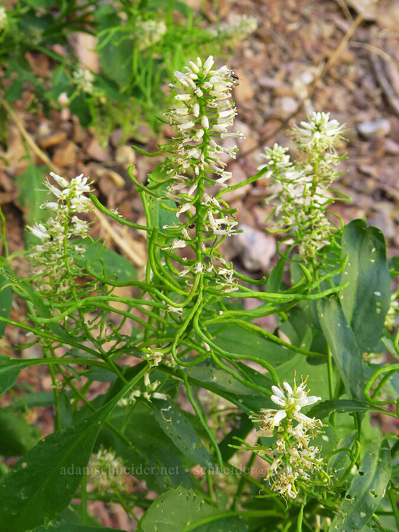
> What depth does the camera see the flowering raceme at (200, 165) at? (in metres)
0.333 metres.
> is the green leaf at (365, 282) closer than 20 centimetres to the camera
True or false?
False.
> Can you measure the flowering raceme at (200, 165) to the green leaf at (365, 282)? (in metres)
0.126 metres.
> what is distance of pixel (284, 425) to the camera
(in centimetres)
34.4 centimetres.
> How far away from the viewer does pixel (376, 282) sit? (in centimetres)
41.5 centimetres.
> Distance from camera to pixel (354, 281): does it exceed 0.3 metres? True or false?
True.
